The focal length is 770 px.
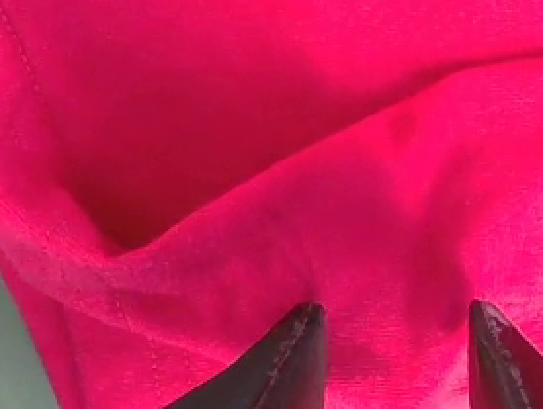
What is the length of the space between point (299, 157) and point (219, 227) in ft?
0.062

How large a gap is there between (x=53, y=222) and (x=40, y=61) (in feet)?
0.091

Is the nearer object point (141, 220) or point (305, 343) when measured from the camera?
point (305, 343)

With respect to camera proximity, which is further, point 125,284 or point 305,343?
point 125,284

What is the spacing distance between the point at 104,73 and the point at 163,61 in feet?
0.034

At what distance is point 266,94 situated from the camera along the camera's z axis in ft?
0.455

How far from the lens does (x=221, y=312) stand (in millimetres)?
149

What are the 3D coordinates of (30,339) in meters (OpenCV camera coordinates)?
(-0.051, 0.029, 0.173)

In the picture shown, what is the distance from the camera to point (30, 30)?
134 millimetres

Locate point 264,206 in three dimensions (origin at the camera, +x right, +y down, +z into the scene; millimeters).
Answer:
(-1, 0, 139)

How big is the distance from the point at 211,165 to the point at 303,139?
0.018 m

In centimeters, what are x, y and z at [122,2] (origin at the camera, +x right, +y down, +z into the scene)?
(-2.4, -3.3, 13.3)

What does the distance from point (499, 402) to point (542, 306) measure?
0.062 metres

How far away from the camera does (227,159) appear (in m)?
0.144

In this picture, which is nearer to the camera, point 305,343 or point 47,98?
point 305,343

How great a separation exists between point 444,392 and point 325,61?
0.075 m

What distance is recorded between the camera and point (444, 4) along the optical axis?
0.419ft

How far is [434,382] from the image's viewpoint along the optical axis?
0.155 meters

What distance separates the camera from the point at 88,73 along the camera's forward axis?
13.8 cm

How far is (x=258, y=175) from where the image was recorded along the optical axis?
0.459 ft

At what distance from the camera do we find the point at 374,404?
158 millimetres
